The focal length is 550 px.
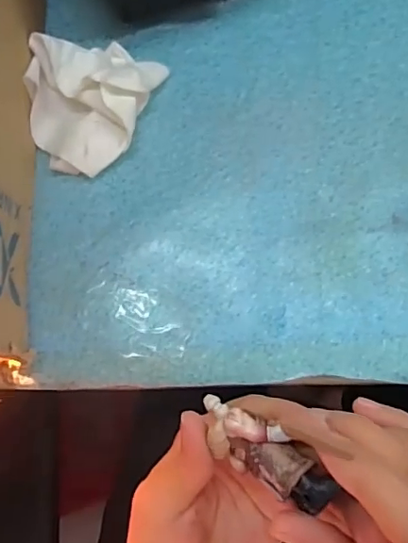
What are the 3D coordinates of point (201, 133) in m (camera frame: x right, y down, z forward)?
(-0.003, -0.099, 0.404)

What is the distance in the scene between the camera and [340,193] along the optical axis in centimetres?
38.8

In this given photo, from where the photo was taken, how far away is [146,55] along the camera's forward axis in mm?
421

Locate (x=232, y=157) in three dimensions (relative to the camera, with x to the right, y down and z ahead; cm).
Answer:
(2.0, -8.0, 39.7)

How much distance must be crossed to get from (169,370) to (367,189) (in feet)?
0.608

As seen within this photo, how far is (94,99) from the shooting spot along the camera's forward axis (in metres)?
0.394

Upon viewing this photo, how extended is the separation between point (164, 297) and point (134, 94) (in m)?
0.144

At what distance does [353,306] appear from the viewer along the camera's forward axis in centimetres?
37.4

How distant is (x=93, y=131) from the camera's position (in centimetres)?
39.4

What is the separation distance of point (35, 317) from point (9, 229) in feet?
0.228

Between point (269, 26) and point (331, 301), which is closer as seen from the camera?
point (331, 301)

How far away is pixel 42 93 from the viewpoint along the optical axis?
40.6 centimetres

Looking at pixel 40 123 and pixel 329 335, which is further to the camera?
pixel 40 123

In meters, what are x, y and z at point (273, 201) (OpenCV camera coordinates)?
(0.048, -0.048, 0.390)

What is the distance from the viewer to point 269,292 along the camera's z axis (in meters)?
0.378

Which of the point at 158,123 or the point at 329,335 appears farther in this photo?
the point at 158,123

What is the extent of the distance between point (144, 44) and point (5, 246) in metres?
0.192

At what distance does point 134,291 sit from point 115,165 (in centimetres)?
9.6

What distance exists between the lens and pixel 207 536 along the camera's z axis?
0.240 meters

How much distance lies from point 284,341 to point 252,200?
0.333 ft

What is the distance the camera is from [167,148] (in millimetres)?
404
